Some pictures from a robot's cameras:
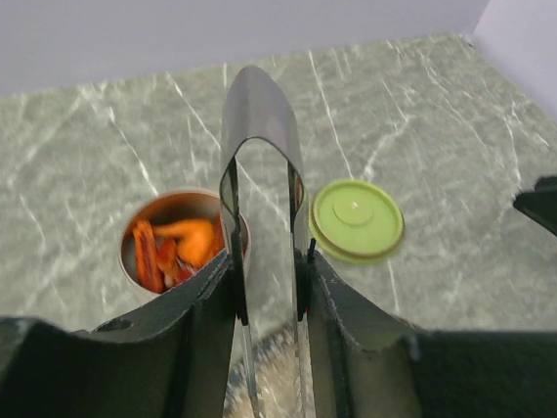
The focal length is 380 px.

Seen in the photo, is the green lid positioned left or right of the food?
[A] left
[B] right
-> B
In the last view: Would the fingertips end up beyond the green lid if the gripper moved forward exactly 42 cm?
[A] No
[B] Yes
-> B
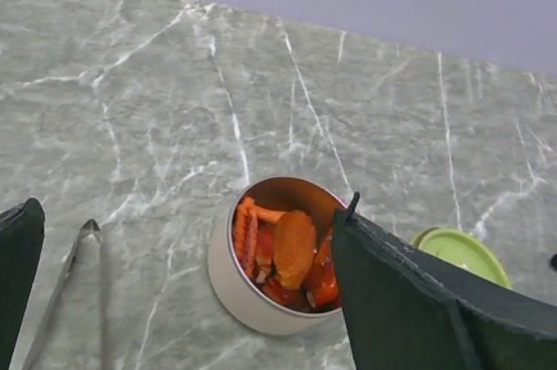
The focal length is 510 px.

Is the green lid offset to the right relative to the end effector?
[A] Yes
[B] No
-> A
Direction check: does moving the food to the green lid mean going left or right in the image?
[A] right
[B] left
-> A
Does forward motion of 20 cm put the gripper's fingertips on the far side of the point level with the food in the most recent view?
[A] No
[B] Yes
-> B
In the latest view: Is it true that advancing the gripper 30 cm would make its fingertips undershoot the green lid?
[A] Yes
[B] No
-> B
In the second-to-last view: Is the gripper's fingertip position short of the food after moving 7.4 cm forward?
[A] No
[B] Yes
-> B
